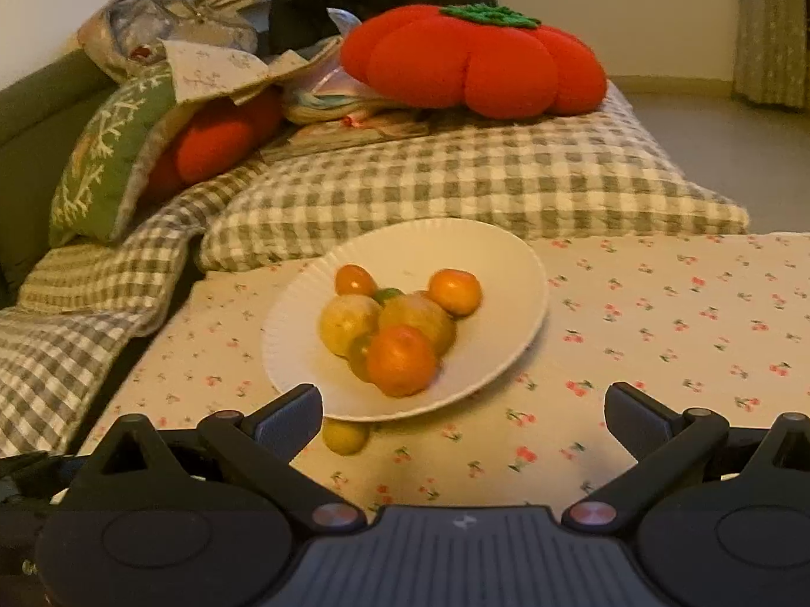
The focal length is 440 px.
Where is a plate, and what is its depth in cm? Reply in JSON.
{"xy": [402, 255], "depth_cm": 38.0}
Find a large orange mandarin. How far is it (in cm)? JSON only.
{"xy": [402, 362], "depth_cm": 24.0}
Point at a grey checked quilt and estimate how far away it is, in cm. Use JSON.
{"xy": [592, 173], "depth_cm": 40.0}
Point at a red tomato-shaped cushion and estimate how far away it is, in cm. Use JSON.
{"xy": [491, 59], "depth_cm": 45.0}
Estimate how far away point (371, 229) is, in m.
0.433
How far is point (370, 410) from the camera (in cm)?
24.0
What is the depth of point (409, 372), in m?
0.241
